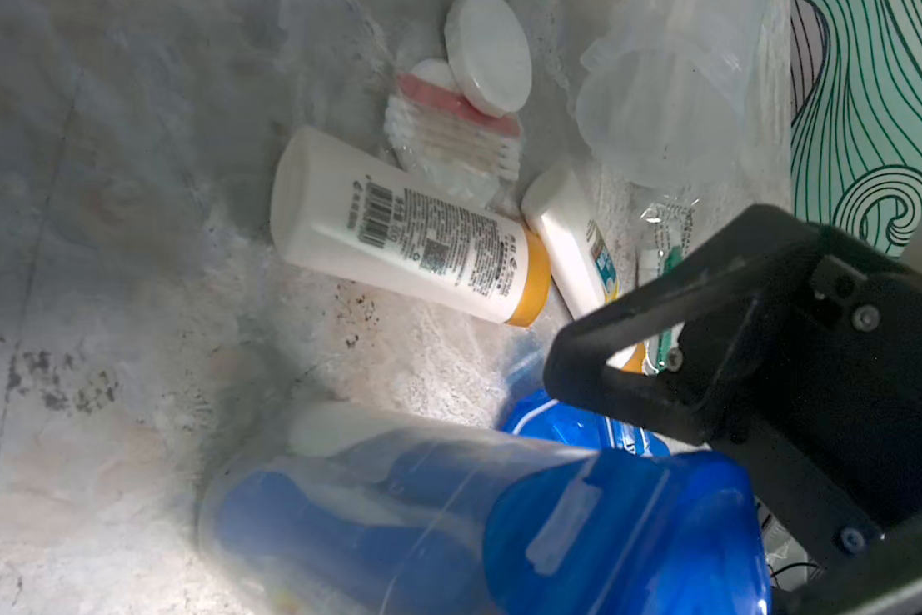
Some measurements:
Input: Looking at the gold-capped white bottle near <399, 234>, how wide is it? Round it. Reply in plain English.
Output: It's about 4 cm across.
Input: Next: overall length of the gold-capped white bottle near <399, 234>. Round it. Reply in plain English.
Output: I'd guess 12 cm.
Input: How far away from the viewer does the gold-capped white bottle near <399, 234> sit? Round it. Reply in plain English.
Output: It's 19 cm away.
